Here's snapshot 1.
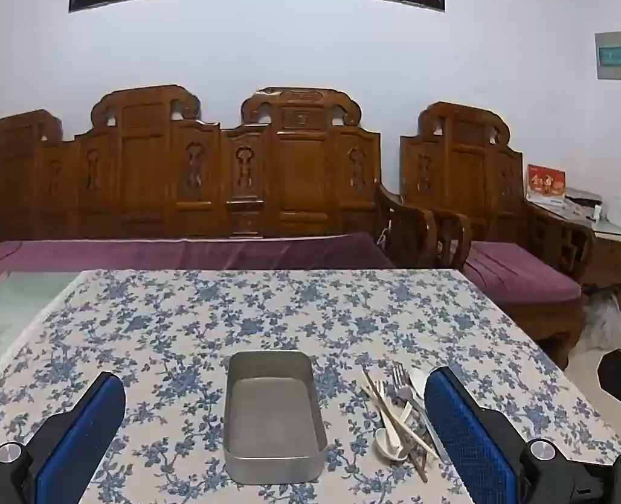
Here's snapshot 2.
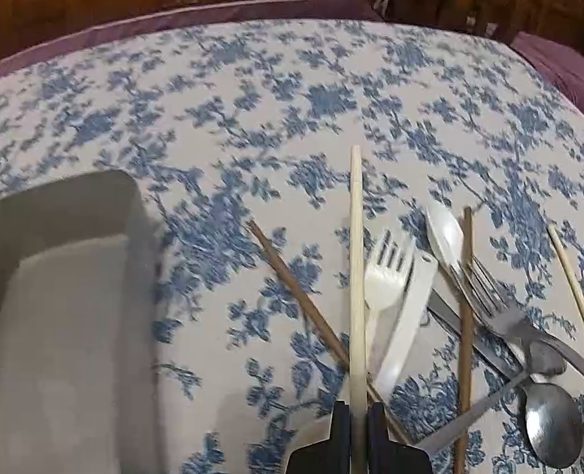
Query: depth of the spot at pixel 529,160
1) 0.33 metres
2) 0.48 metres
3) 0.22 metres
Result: 1
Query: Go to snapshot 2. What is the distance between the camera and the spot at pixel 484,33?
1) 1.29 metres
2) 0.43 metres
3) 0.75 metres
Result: 3
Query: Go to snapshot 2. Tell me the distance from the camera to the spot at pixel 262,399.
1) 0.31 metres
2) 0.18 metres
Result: 2
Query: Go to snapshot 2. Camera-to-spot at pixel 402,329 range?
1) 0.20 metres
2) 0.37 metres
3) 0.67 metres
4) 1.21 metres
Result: 1
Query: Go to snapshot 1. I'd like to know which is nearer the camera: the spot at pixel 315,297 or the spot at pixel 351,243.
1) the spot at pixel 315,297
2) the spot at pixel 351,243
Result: 1
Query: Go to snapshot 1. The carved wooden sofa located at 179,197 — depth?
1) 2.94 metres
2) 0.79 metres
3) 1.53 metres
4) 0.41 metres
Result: 3
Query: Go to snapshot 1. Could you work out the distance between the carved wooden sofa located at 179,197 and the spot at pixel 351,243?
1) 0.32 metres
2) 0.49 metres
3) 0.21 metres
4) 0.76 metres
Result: 4
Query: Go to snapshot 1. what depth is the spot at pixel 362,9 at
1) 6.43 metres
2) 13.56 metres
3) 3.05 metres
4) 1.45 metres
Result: 4
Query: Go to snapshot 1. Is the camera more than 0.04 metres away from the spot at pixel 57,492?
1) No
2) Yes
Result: 2
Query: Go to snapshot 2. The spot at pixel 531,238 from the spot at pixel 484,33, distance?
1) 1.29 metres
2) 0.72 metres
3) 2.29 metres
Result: 2
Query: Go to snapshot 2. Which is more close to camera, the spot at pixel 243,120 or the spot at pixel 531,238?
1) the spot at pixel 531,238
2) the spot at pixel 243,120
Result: 1
